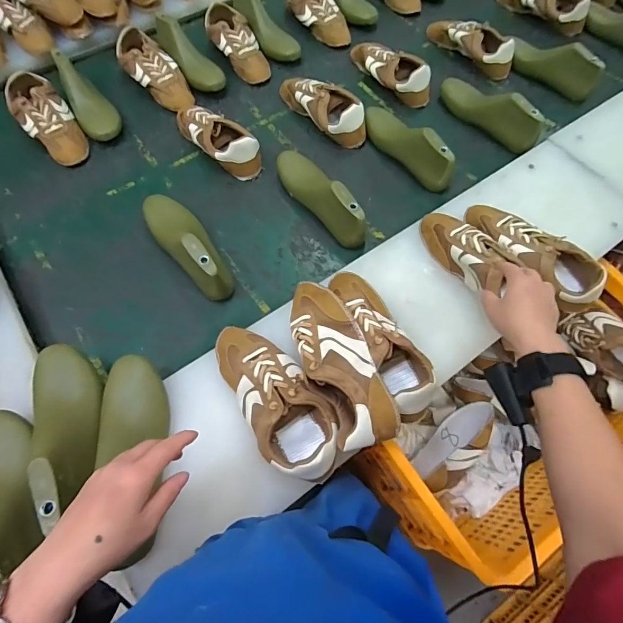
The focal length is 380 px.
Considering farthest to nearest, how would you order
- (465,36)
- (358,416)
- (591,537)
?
(465,36), (358,416), (591,537)

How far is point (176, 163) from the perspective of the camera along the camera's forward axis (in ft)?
2.586

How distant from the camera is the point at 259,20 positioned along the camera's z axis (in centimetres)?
91.4

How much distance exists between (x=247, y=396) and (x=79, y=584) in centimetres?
26.6

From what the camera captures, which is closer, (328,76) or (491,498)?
(491,498)

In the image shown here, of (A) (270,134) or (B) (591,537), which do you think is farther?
(A) (270,134)

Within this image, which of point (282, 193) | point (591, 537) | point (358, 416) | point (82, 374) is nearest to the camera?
point (591, 537)

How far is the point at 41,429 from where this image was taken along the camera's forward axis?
468 mm

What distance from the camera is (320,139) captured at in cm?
82.7

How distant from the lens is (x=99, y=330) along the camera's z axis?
0.639 m

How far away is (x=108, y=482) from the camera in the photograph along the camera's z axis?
299 millimetres

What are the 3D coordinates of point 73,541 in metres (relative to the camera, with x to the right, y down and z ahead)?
(-0.169, 0.163, 0.269)

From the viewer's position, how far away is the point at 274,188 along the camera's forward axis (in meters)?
0.765

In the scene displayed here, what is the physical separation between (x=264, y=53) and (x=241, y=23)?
0.078 meters

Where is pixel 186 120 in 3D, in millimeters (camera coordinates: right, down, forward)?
(-261, -400, 782)

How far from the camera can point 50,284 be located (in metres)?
0.672

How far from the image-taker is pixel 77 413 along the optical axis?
19.44 inches

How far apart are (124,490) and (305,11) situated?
1132 millimetres

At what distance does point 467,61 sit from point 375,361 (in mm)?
881

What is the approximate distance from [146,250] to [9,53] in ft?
2.052

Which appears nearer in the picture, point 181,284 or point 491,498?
point 181,284

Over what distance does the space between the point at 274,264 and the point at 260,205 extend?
141mm

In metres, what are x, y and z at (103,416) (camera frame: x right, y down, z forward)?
(-0.275, 0.139, 0.497)
